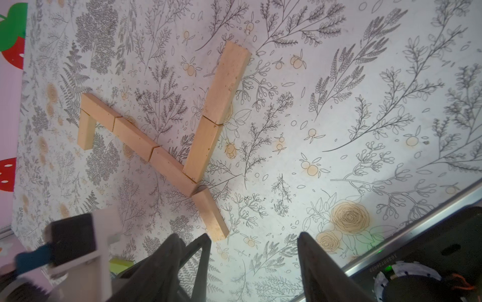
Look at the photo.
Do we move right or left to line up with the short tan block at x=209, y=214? left
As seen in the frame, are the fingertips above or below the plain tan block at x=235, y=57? below
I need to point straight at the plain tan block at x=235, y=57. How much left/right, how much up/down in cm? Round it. left: 1 cm, up: 9 cm
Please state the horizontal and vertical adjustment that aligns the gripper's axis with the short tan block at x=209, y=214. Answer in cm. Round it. left: 4 cm, down: 11 cm
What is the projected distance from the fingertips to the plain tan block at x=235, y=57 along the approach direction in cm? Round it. about 16 cm
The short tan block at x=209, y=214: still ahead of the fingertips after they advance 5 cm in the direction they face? yes
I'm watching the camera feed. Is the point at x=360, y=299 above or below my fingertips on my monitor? below
